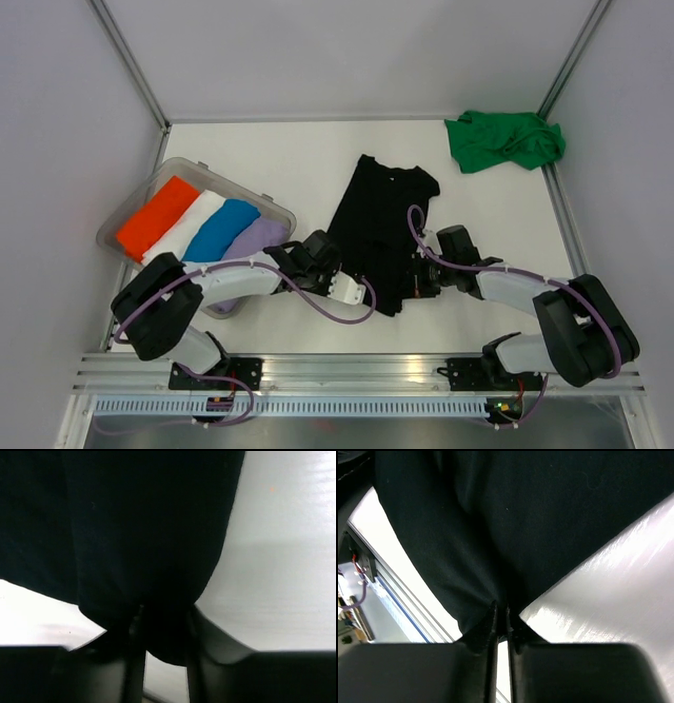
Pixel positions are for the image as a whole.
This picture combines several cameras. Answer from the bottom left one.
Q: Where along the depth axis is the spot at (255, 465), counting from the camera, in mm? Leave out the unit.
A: 101
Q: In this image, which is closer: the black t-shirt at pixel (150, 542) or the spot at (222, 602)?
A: black t-shirt at pixel (150, 542)
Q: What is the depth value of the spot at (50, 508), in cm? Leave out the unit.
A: 14.2
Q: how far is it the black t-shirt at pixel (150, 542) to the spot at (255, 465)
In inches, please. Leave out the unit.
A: 2.2
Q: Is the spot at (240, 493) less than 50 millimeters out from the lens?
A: no
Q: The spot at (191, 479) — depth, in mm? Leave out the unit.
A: 104
